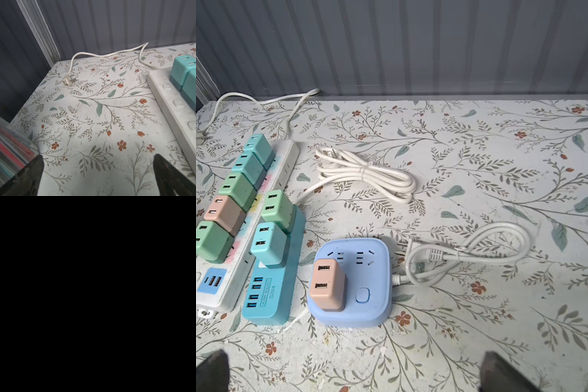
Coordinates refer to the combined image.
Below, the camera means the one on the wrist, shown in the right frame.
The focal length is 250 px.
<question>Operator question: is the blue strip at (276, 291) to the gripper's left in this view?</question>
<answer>yes</answer>
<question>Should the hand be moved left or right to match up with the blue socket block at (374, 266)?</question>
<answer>right</answer>
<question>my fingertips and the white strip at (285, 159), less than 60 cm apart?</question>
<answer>yes</answer>
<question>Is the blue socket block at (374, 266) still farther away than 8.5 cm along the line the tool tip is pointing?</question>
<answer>yes</answer>
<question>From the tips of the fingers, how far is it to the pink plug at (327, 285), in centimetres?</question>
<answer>16.0</answer>
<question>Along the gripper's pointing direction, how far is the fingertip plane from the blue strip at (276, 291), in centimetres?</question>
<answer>18.3</answer>
